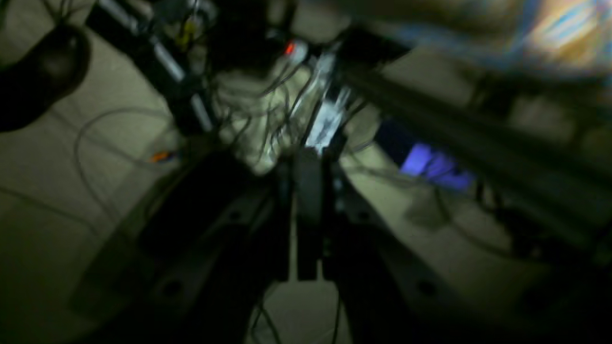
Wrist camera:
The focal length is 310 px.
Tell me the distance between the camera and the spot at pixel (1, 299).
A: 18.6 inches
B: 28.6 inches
B
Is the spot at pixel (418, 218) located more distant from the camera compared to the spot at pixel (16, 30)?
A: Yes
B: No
A
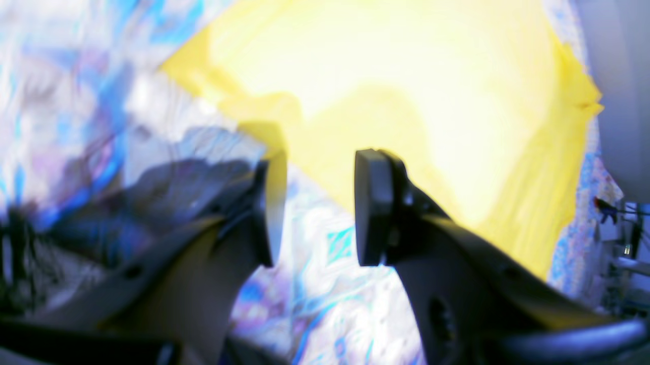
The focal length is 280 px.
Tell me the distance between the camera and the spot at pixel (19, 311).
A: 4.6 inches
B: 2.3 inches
A
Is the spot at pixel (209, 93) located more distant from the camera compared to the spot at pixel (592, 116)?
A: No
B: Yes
A
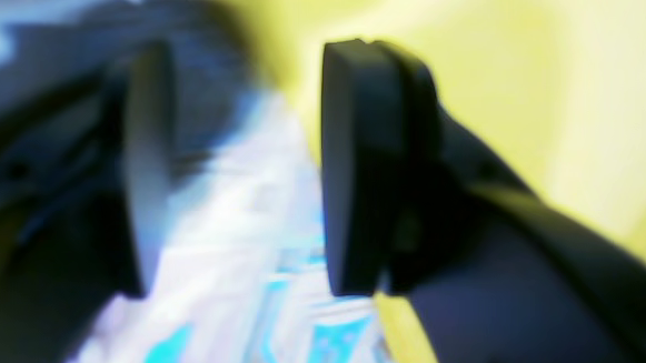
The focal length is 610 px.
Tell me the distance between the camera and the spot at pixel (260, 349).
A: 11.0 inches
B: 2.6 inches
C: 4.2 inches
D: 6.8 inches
D
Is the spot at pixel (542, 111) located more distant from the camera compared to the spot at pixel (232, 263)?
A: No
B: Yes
B
